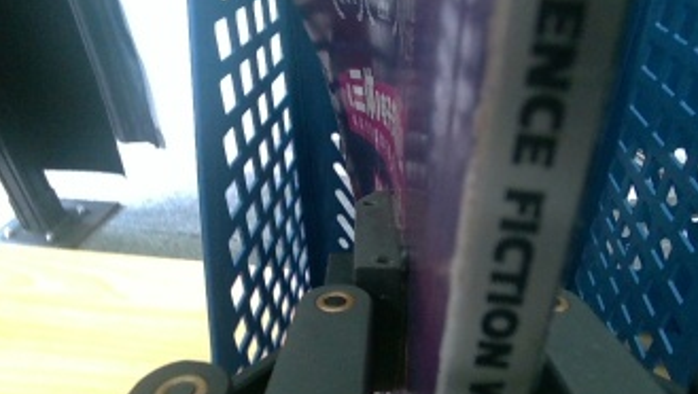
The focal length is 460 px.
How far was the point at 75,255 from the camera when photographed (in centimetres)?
39.8

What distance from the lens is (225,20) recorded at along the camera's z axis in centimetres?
16.3

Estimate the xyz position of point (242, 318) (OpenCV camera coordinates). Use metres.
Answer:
(-0.043, 0.050, 0.190)

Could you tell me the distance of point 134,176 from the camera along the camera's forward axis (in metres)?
1.787

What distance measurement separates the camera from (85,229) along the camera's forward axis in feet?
4.963

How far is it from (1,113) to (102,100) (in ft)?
0.893

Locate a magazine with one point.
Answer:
(518, 210)

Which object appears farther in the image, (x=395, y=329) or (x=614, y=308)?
(x=614, y=308)

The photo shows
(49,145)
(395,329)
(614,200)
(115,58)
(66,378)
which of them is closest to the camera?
(395,329)

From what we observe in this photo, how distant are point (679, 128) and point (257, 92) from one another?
16.3cm

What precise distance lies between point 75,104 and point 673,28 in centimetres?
144.5

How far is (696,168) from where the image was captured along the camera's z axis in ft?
0.491

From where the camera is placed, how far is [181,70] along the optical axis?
5.742 ft

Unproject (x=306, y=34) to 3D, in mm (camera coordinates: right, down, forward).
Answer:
(-20, -78, 222)

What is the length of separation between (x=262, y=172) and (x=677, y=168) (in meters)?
0.163

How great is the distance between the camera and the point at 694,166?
0.151m

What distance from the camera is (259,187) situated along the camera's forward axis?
0.203 metres

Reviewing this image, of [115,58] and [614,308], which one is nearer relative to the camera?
[614,308]
